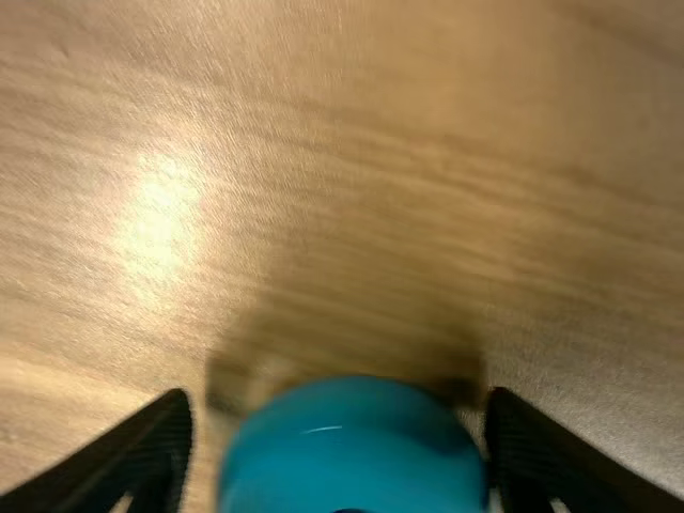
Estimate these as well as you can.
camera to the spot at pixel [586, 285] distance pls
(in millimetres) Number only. 89
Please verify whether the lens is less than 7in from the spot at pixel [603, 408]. Yep.
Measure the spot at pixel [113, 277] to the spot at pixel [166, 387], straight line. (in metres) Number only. 0.030
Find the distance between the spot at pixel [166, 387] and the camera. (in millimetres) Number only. 103
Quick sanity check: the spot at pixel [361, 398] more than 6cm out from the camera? Yep.
